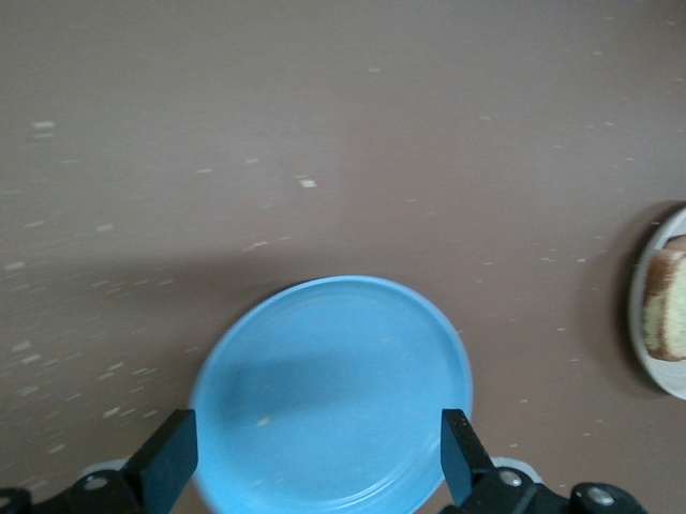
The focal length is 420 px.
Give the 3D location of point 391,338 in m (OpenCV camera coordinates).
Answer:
(0.033, 0.057, 0.308)

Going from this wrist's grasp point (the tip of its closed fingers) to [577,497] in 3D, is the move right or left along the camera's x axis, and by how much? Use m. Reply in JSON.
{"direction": "right", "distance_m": 0.064}

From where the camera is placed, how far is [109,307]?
10.18 inches

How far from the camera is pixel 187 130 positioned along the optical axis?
260mm

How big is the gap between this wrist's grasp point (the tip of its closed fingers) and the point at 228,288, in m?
0.141

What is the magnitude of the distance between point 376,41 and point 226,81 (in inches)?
4.27

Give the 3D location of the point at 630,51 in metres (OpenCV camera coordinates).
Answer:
(0.245, -0.181, 0.355)

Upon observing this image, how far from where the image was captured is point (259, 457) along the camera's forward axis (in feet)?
0.953

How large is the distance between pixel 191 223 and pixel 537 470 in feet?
1.206

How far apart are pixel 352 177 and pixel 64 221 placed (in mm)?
183

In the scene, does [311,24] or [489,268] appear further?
[489,268]

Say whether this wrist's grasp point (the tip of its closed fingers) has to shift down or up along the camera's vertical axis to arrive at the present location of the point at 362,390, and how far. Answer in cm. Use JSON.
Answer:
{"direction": "down", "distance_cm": 3.4}

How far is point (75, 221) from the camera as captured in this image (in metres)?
0.248

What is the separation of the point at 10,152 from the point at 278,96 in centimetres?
15.8

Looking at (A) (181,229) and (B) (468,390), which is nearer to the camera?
(A) (181,229)

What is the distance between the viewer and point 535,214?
0.345 m

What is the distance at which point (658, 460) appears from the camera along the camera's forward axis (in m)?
0.424

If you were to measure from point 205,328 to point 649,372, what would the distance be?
0.391 meters

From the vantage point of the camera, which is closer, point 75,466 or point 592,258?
point 75,466

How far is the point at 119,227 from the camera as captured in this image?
25.5 cm

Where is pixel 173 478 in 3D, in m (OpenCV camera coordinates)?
(-0.055, 0.068, 0.130)

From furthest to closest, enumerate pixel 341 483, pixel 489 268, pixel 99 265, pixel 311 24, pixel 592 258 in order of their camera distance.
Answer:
pixel 592 258, pixel 489 268, pixel 341 483, pixel 311 24, pixel 99 265

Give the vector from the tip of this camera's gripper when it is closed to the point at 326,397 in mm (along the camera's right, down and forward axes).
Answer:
(-4, 37, 137)

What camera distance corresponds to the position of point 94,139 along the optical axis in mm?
246

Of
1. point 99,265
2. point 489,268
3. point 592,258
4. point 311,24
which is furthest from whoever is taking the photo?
point 592,258

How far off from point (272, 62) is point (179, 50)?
5.7 cm

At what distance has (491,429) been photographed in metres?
0.357
